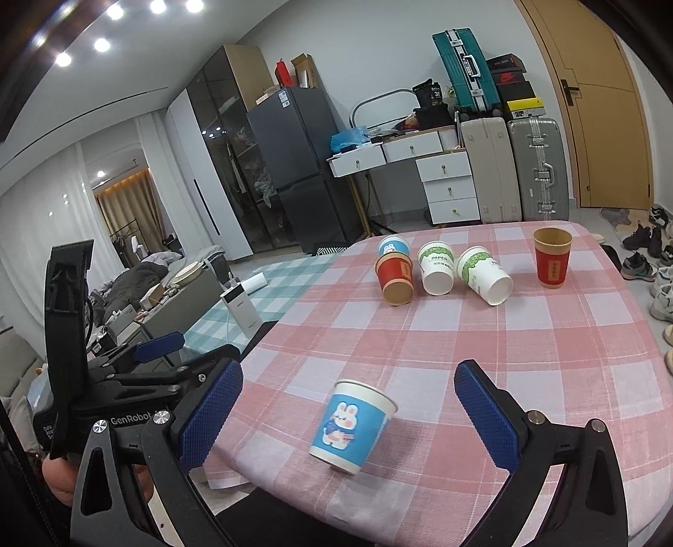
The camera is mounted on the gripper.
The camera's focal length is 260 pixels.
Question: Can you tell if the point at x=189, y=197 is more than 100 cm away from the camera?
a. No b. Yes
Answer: b

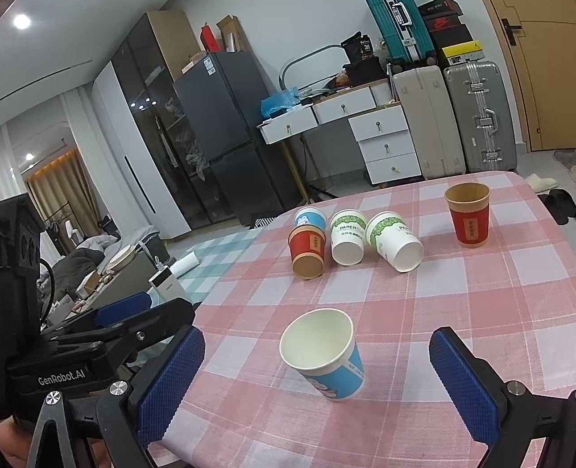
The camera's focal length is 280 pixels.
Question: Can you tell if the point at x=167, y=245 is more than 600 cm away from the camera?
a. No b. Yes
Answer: a

